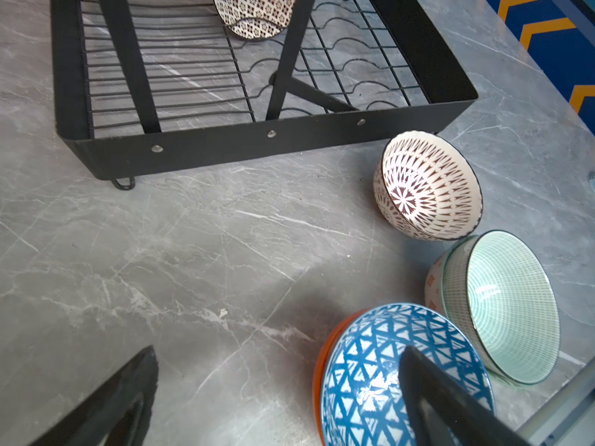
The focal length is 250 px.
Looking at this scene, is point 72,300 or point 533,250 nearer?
point 72,300

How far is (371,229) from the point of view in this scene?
29.1 cm

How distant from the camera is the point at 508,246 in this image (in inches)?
9.87

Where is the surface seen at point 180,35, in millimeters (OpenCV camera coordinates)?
(-148, -220, 299)

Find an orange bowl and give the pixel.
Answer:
[320,363]

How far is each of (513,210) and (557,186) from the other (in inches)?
4.70

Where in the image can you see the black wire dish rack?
(260, 147)

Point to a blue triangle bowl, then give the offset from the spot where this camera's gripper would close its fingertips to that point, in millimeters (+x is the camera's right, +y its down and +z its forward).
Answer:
[368, 367], offset (65, 61, 116)

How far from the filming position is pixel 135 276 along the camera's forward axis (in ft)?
0.672

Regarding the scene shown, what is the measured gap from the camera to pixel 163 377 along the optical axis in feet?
0.622

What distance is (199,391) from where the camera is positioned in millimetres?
194

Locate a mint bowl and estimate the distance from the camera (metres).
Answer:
[507,300], 0.268 metres

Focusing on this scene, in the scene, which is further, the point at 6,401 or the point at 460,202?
the point at 460,202

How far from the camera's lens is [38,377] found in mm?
167

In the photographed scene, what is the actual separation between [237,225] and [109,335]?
13.2 centimetres

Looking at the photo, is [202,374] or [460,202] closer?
[202,374]

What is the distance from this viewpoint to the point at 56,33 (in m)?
0.181

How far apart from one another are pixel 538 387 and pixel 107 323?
0.426 m

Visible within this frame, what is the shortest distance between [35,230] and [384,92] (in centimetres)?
41.6

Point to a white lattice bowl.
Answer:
[430, 185]

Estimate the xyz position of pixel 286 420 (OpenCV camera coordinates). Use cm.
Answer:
(-1.0, 15.0, 20.6)

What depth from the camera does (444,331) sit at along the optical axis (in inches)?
7.39
